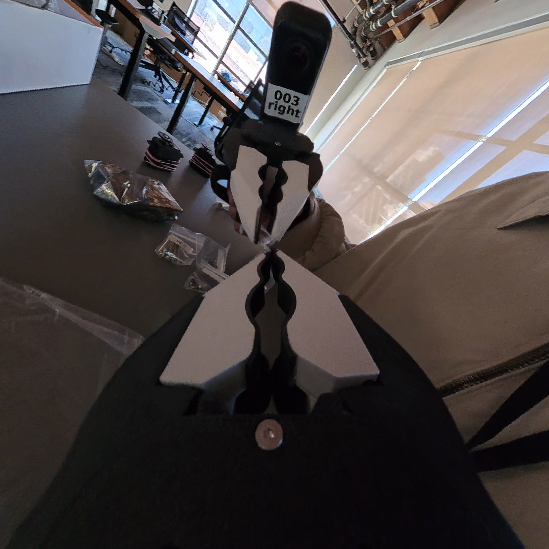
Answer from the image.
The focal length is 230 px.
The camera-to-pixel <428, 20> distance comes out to three hundred thirty-eight centimetres.
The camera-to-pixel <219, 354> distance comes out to seven centimetres.
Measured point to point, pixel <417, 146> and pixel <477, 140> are sixty-five centimetres apart.
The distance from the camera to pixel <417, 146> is two hundred fifty-five centimetres.
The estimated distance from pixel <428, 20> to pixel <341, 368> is five hundred forty-eight centimetres.
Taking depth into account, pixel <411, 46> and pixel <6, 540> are five hundred seventy-two centimetres apart.
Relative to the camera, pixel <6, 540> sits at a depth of nine centimetres.
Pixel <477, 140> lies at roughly one hundred ninety-eight centimetres from the camera.
